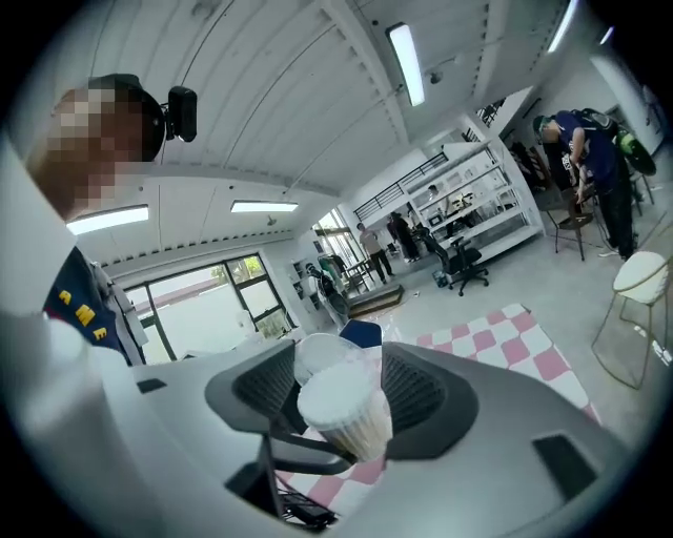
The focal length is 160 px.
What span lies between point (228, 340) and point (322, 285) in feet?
7.317

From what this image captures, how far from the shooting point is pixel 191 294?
2437 millimetres

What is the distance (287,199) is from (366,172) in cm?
182.6

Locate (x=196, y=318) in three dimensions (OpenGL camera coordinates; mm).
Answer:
(-2673, -1037, -2338)

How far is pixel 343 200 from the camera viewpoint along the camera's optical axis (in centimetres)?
370.1

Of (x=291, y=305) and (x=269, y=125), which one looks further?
(x=291, y=305)

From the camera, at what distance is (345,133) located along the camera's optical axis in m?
1.990

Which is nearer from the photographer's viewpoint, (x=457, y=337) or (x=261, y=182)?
(x=457, y=337)

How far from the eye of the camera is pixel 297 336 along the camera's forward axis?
3.468 meters

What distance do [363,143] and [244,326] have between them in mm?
3959

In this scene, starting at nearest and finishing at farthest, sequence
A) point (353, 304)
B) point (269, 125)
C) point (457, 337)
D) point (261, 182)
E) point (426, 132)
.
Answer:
point (457, 337) < point (269, 125) < point (261, 182) < point (426, 132) < point (353, 304)

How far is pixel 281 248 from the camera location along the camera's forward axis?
4283 mm

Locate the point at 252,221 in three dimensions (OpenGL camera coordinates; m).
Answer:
(-1.762, 0.910, -3.043)

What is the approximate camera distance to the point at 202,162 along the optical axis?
1.242 meters

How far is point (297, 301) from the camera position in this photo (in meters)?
3.589

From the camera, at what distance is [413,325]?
6.774ft

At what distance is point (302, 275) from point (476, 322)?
3.732 meters
